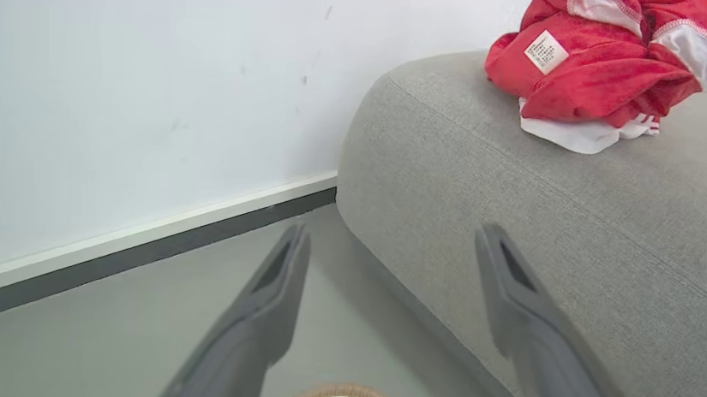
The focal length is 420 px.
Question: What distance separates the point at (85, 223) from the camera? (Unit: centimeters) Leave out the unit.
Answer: 56.2

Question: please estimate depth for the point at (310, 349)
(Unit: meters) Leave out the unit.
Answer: 0.565

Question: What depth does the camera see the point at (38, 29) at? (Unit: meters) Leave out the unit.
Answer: 0.424

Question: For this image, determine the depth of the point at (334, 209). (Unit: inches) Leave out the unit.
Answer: 31.3

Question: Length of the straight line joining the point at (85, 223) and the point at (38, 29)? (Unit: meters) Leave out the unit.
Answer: 0.244

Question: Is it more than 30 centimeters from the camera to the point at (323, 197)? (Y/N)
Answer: Y

